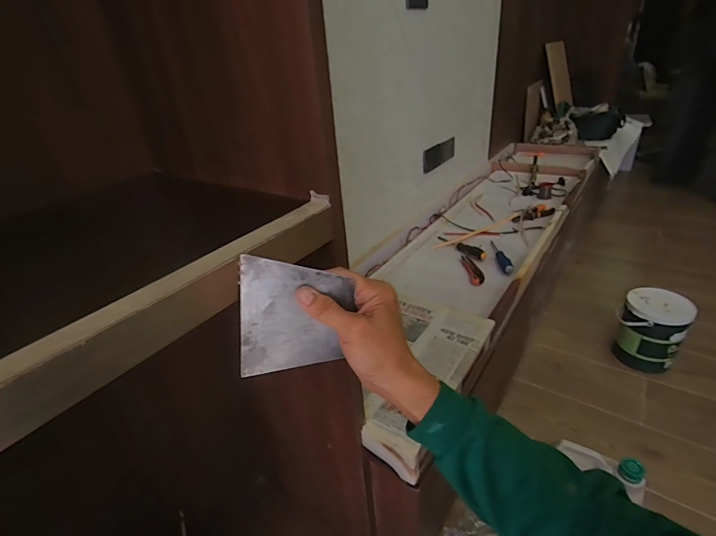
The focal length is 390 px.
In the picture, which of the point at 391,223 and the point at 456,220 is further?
the point at 456,220

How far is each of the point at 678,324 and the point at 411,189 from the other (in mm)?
825

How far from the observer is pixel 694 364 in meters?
1.161

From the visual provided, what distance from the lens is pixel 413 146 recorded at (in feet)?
3.937

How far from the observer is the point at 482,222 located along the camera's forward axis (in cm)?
128.0

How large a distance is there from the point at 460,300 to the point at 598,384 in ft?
1.904

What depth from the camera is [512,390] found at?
1.179m

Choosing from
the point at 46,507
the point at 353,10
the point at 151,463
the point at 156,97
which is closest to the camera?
the point at 156,97

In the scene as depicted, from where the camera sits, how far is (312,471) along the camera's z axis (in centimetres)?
76.1

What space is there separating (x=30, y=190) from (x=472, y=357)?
2.277 feet

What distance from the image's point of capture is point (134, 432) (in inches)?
28.07

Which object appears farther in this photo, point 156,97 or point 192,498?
point 192,498

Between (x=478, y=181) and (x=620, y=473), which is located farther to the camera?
(x=478, y=181)

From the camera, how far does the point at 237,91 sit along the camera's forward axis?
41.3 cm

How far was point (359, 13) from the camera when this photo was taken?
863mm

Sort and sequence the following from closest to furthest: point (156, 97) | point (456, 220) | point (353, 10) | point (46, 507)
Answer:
point (156, 97), point (46, 507), point (353, 10), point (456, 220)

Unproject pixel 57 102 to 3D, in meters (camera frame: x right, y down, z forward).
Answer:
(-0.360, -0.199, 0.462)

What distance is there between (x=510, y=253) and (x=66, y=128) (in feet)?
3.285

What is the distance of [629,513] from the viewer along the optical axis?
308 millimetres

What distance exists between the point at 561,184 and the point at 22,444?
64.28 inches

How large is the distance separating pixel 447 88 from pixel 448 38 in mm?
136

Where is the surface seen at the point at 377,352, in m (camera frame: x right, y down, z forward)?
(0.015, 0.068, 0.313)

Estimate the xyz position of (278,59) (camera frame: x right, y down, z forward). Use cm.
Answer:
(-7.4, -19.4, 36.3)
